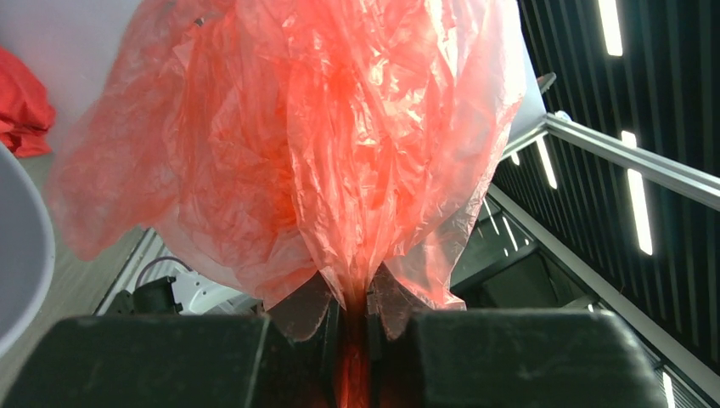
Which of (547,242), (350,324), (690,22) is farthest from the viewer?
(547,242)

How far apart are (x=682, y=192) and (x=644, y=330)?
136.76 inches

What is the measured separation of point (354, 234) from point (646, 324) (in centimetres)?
417.5

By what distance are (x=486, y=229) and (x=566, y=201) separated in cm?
157.6

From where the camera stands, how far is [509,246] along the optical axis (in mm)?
4951

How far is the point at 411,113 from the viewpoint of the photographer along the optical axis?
0.121 m

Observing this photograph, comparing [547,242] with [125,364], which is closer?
[125,364]

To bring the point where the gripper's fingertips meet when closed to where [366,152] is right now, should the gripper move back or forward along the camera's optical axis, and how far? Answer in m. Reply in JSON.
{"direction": "back", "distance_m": 0.036}

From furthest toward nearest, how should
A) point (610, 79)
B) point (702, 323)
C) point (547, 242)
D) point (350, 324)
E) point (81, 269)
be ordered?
point (547, 242) → point (702, 323) → point (610, 79) → point (81, 269) → point (350, 324)

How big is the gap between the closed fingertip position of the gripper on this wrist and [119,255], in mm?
724

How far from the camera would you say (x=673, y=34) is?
173.3 cm

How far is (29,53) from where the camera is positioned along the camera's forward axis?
0.644m

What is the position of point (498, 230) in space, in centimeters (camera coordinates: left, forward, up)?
(-195.5, 514.4, -34.1)

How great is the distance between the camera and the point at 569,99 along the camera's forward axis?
274.2cm

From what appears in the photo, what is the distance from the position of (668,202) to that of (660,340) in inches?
58.08

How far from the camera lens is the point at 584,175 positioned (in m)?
3.170

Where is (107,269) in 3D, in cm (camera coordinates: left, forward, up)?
(45.7, 65.8, -11.3)

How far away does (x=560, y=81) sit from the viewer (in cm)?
270.2

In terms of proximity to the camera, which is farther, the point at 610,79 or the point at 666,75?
the point at 610,79

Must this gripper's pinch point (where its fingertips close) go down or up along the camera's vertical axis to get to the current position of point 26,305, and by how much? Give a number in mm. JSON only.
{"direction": "down", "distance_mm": 47}

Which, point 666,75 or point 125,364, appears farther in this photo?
point 666,75

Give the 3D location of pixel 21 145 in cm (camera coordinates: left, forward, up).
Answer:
(57.1, 61.3, 10.2)

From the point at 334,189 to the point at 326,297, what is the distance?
0.109 feet

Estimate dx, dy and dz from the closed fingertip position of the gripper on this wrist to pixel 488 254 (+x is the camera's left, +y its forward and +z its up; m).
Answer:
(-1.765, 4.855, -0.639)

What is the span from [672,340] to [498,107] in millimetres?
4069

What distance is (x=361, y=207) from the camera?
0.110 metres

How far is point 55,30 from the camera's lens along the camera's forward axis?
2.083 feet
